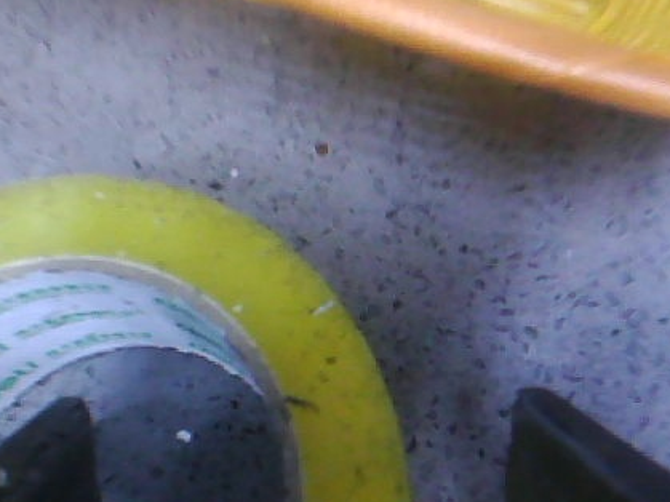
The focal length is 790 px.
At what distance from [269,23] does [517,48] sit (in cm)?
8.7

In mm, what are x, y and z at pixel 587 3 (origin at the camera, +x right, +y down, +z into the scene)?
(56, -54, 179)

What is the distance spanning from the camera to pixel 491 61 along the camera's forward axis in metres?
0.123

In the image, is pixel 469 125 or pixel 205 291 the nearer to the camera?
pixel 205 291

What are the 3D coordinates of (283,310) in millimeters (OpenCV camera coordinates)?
(-7, 8, 111)

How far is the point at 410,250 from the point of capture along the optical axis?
0.554ft

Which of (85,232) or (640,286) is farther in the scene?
(640,286)

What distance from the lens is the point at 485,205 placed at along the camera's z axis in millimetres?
172

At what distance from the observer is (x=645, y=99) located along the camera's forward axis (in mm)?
118

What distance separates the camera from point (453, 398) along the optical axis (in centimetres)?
15.6

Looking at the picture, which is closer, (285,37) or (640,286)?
(640,286)

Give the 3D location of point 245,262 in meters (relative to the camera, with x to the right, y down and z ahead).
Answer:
(-0.013, 0.002, 0.114)

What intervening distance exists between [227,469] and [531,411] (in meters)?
0.067

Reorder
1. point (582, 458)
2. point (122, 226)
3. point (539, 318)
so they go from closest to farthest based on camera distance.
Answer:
1. point (582, 458)
2. point (122, 226)
3. point (539, 318)

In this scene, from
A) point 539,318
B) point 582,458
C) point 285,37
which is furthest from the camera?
point 285,37

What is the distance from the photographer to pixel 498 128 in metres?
0.179

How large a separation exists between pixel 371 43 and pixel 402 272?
5.7 cm

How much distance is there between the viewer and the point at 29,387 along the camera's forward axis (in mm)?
159

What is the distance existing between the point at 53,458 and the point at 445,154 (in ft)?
0.369

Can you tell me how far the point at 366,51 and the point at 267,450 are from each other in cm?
9.5

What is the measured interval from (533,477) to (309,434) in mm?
29

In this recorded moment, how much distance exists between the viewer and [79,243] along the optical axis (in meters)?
0.118

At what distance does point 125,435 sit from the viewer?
0.156 meters
